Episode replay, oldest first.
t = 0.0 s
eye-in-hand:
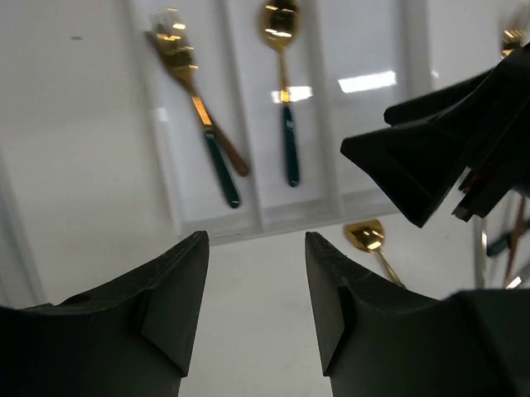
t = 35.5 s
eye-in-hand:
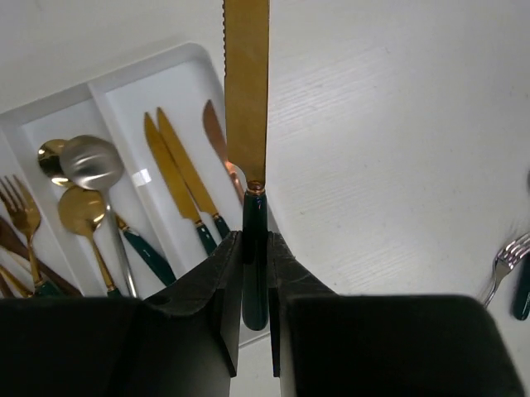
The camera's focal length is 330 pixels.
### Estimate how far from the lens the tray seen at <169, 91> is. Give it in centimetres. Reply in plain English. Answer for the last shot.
The tray seen at <169, 91> is at a depth of 30.0 cm.

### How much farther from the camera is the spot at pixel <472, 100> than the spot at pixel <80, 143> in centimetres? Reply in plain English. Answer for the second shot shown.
Measured from the camera, the spot at pixel <472, 100> sits behind the spot at pixel <80, 143> by 6.5 cm.

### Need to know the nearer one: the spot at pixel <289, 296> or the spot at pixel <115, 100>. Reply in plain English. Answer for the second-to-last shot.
In the comparison between the spot at pixel <289, 296> and the spot at pixel <115, 100>, the closer to the camera is the spot at pixel <115, 100>.

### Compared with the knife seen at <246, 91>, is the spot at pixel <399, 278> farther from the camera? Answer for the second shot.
yes

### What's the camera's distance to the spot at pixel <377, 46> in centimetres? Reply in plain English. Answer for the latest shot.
The spot at pixel <377, 46> lies at roughly 32.0 cm from the camera.

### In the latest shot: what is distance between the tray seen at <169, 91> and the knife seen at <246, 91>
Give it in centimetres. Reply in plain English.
The distance separating the tray seen at <169, 91> and the knife seen at <246, 91> is roughly 21.9 cm.

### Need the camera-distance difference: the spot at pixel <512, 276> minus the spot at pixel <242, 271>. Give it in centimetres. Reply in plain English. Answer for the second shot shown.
With the spot at pixel <242, 271> set to zero depth, the spot at pixel <512, 276> sits at 23.1 cm.

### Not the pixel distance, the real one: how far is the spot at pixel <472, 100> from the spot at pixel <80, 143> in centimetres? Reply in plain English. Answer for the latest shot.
The actual distance between the spot at pixel <472, 100> and the spot at pixel <80, 143> is close to 38.3 cm.

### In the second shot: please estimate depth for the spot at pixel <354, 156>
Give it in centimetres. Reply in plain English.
By my estimate, the spot at pixel <354, 156> is 32.9 cm from the camera.

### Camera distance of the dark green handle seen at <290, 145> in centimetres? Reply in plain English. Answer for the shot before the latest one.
The estimated depth of the dark green handle seen at <290, 145> from the camera is 33.4 cm.

